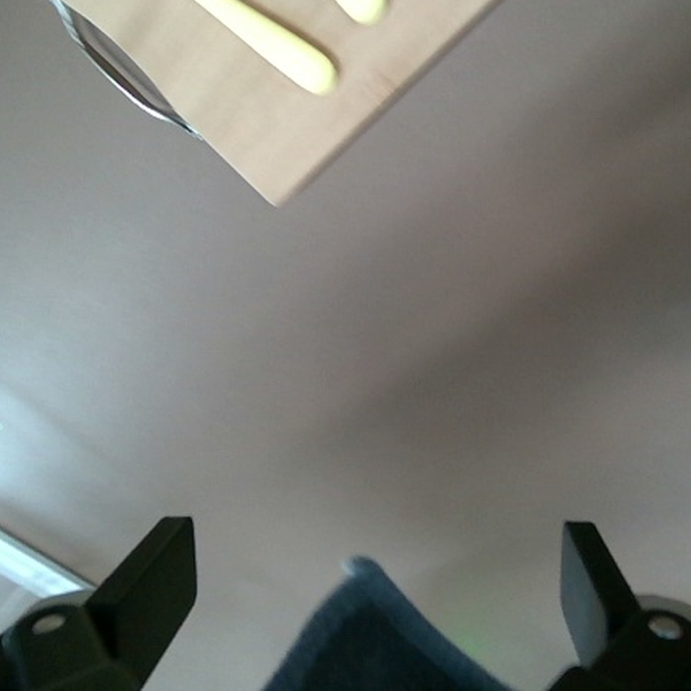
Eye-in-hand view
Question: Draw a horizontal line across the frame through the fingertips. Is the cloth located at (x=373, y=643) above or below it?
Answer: Below.

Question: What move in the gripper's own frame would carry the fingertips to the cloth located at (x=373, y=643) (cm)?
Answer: 0.2 centimeters to the left; 1.9 centimeters down; 1.8 centimeters back.

